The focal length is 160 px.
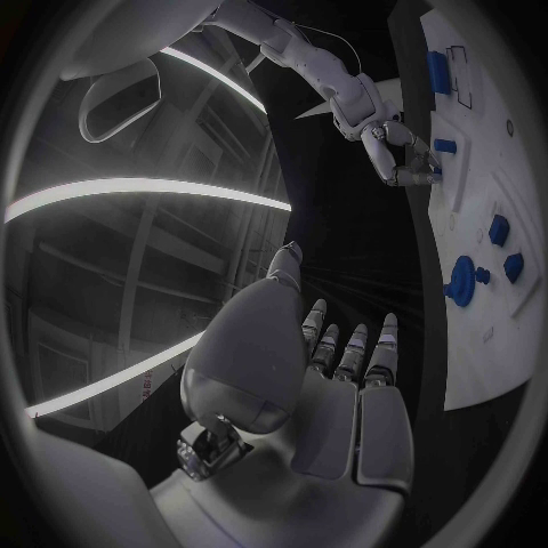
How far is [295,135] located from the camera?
129.5 centimetres

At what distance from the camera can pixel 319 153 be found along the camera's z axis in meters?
1.26

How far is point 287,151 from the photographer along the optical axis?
144.6 centimetres

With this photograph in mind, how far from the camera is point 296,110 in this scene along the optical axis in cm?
113.0

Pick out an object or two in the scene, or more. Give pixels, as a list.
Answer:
- upright peg [445, 145]

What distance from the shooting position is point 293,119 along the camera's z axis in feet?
3.94

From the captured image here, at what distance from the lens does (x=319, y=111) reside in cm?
103.1
